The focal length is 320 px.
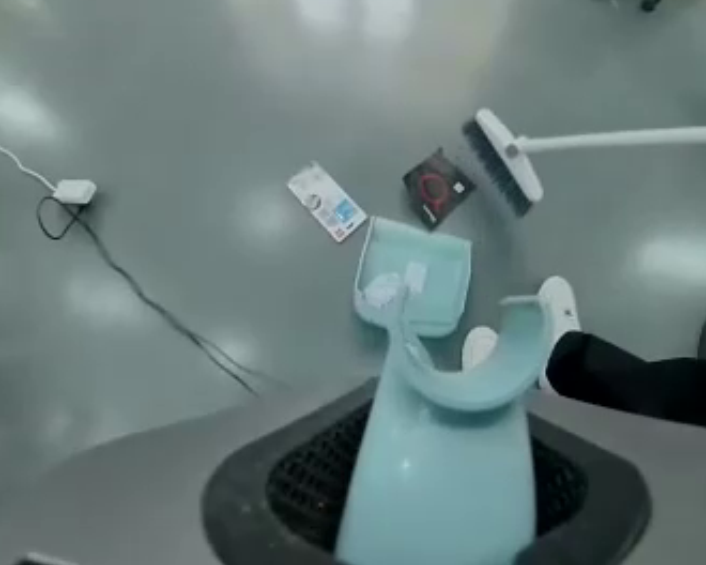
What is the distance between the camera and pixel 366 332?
2.532ft

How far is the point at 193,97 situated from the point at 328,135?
45.6 cm

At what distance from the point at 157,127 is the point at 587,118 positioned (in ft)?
4.442

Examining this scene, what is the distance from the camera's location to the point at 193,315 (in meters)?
0.810

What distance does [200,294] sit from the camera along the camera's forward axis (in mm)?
812

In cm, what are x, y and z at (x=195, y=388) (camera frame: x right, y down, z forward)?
(-39.6, 27.0, 80.3)

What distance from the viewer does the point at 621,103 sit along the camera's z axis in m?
0.763

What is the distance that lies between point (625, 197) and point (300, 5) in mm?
1260

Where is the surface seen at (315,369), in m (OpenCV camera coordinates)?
(-0.090, 0.205, 0.779)

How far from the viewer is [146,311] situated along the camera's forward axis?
32.34 inches

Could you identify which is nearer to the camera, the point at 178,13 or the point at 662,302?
the point at 662,302

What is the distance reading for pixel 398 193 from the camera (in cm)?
79.1

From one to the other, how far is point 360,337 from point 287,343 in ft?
0.566

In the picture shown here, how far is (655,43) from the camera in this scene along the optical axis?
77.1cm

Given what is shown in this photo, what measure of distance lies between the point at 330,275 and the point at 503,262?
1.429 ft

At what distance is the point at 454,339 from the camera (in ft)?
2.479

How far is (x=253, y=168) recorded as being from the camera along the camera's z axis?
825mm

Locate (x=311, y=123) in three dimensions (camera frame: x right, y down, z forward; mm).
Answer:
(-127, -430, 824)

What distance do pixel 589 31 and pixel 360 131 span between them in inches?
41.18

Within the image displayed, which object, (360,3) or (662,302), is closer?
(662,302)
